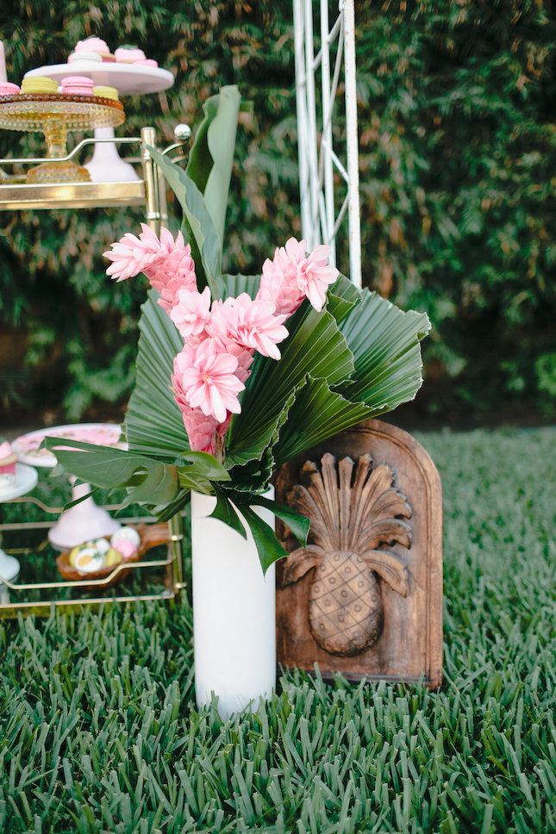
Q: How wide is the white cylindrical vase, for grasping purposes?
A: about 0.3 ft
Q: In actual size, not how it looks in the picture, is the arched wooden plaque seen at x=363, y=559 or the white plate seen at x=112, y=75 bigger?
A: the arched wooden plaque
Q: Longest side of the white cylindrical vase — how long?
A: about 0.8 ft
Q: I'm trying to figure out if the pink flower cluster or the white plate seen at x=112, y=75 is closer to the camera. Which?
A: the pink flower cluster
